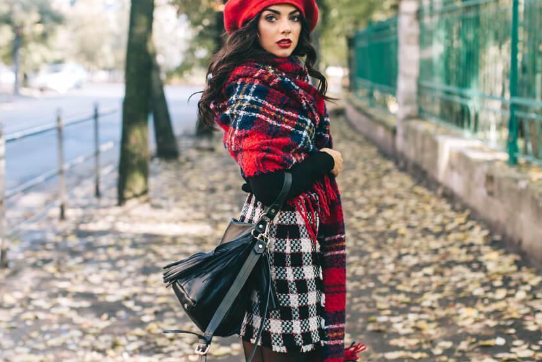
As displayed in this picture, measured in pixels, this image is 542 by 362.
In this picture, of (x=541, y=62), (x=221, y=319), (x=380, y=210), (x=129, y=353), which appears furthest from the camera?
(x=380, y=210)

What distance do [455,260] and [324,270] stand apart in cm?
445

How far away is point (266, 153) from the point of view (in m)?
2.52

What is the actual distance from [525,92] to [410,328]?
10.0 feet

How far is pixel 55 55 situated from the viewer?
55149 millimetres

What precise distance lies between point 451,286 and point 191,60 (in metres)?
13.3

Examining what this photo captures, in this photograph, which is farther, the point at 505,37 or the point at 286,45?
the point at 505,37

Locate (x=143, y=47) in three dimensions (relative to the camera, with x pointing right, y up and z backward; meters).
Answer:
(-1.62, 1.69, -10.07)

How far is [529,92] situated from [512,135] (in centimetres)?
45

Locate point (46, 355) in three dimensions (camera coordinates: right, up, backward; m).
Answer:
(-1.44, -1.12, -5.05)

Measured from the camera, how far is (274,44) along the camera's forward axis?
271 centimetres

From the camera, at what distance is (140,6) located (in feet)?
33.3

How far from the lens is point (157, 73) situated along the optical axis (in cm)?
1469

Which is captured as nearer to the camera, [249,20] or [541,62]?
[249,20]

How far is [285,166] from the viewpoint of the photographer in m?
2.56

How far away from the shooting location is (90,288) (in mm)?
6560

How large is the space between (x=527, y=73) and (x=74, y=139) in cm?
1275

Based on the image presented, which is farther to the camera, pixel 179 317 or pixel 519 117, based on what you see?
pixel 519 117

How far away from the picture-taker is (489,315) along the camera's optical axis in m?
5.48

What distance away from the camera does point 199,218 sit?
9.38m

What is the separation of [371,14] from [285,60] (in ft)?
84.3

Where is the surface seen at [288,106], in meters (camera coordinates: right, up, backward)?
(0.06, 0.25, -2.63)

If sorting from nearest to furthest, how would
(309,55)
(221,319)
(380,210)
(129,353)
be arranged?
(221,319) → (309,55) → (129,353) → (380,210)
